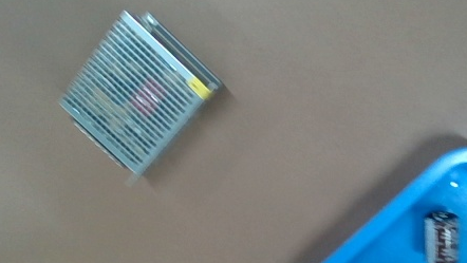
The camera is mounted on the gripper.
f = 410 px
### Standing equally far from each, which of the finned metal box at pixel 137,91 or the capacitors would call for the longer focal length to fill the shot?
the capacitors

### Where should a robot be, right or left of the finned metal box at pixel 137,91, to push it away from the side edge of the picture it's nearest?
left

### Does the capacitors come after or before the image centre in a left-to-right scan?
after

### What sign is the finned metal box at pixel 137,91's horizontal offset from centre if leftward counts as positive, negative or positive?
positive

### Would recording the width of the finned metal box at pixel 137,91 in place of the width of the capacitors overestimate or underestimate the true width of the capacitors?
overestimate

